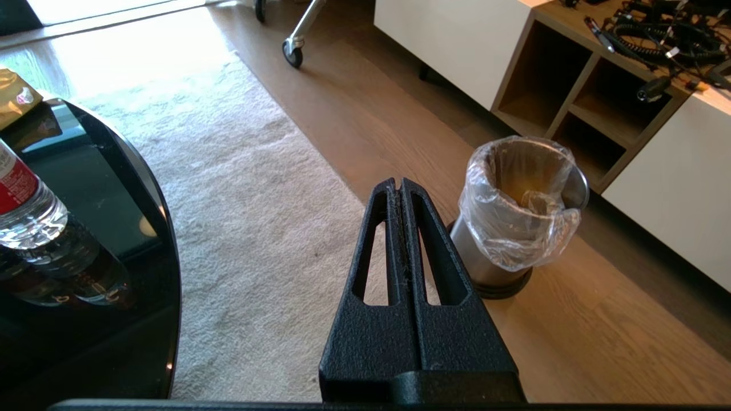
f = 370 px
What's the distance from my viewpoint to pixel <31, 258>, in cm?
37.6 cm
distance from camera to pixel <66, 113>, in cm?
50.5 cm
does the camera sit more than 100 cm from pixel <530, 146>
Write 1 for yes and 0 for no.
0
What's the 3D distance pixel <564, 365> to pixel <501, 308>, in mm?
167 mm
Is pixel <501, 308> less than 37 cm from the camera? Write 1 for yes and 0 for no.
0
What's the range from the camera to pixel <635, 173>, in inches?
33.0 in
